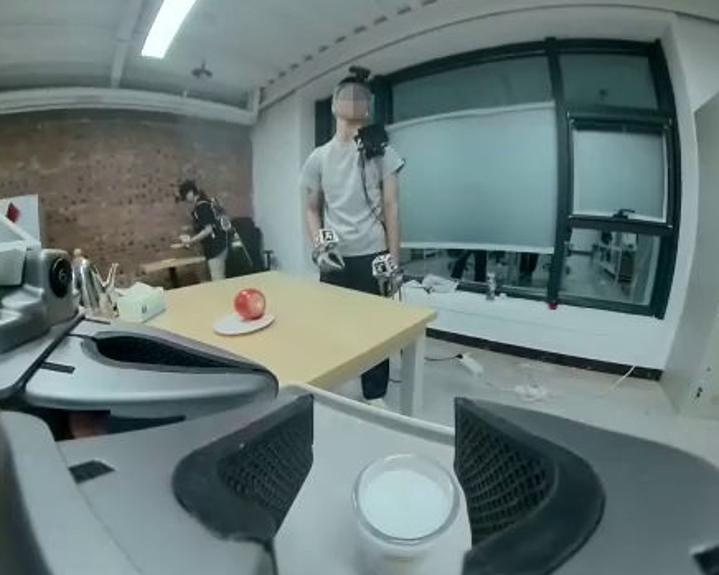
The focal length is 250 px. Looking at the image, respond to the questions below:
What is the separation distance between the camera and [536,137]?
1.48m

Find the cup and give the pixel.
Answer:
(404, 509)

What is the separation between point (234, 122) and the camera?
9.565ft

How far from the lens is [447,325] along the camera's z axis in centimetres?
193.3

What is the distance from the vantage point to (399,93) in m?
2.13

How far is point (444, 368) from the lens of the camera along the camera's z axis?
1.60m

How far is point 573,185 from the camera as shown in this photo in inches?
54.89

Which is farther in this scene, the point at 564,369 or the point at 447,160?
the point at 447,160

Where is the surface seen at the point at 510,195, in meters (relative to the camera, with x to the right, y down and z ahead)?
(1.209, -0.750, 1.729)

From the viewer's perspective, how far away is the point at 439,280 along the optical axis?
2198mm

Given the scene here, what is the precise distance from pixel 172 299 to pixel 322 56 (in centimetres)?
275.0

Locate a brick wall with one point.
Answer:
(23, 186)

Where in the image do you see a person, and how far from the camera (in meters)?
[353, 213], 1.110 meters

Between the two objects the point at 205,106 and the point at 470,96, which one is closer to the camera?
the point at 470,96

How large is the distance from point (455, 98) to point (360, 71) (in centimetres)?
147.5

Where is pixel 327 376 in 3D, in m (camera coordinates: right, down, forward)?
(-0.056, 0.150, 0.411)

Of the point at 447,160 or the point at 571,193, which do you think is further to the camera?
the point at 447,160

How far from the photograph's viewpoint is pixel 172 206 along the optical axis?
2590mm

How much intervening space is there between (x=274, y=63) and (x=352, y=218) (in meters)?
2.58

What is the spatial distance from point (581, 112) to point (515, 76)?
639mm
